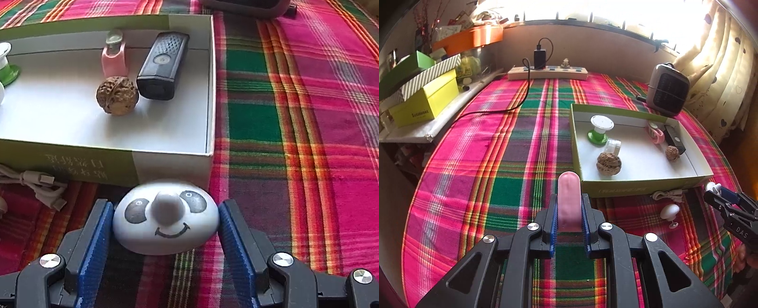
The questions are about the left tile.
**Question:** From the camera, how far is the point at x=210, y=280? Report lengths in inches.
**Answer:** ~4.9 inches.

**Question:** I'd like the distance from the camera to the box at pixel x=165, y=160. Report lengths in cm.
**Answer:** ~13.0 centimetres.

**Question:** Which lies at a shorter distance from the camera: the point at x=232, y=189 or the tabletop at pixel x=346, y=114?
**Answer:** The point at x=232, y=189.

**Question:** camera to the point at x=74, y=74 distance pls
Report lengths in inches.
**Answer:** ~8.6 inches.

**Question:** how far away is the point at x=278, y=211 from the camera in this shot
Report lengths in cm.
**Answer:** ~14.8 centimetres.

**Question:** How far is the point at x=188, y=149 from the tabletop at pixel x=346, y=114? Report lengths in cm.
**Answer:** ~13.1 centimetres.

